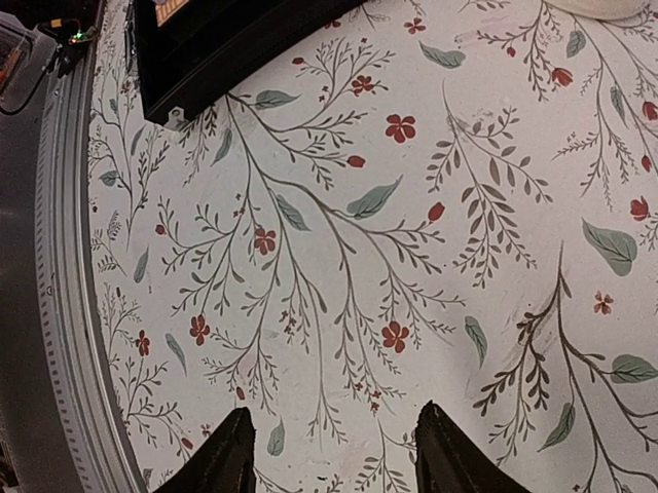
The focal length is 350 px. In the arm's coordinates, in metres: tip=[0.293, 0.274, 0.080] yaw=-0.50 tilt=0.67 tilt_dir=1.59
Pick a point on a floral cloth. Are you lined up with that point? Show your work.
Floral cloth: at (407, 220)
Spot straight below the gripper: (390, 368)
Offset right in the image ≈ 0.011 m
Offset up in the image ≈ 0.072 m
Image right, in the arm's axes = (cos(yaw), sin(yaw)) = (cos(-0.50), sin(-0.50)) = (0.878, -0.479)
Image up, in the arm's axes = (-sin(yaw), cos(yaw)) = (0.479, 0.878)
Move = offset right × image right + offset up × image up = 0.011 × (0.878, -0.479) + 0.072 × (0.479, 0.878) = (0.044, 0.058) m
Goal = tip + move = (0.293, 0.274) + (0.044, 0.058) = (0.337, 0.332) m
Distance to move = √(0.044² + 0.058²) = 0.073 m
Lined up (within 0.02 m)? 0.073 ≥ 0.02, so no
